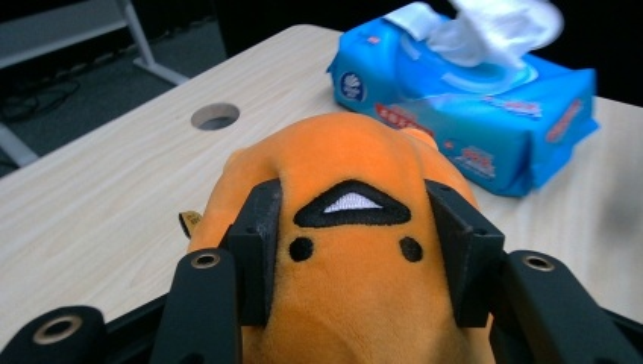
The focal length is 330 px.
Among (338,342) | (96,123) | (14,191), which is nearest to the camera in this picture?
(338,342)

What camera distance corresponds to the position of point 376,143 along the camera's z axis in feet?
0.34

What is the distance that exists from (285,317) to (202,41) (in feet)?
8.06

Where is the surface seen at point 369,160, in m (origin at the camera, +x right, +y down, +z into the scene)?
(0.014, -0.006, 0.096)

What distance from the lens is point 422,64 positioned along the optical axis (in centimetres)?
26.3

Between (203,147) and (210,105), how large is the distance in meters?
0.07

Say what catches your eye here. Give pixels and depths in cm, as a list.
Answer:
- toy [357,251]: 8.0 cm
- white wipe [486,23]: 23.8 cm

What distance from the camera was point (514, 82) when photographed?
255 mm

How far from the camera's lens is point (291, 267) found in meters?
0.08

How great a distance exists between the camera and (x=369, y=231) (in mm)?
84

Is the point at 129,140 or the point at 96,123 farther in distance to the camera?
the point at 96,123

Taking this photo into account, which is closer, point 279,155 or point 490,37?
point 279,155

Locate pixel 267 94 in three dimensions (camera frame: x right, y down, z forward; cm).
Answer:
(-5.9, -9.7, 36.3)

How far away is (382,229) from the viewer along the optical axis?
84 millimetres

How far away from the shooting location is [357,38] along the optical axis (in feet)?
0.98

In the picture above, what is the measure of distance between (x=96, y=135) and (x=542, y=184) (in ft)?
1.29

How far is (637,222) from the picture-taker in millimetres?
232

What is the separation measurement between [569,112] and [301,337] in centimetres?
26.1
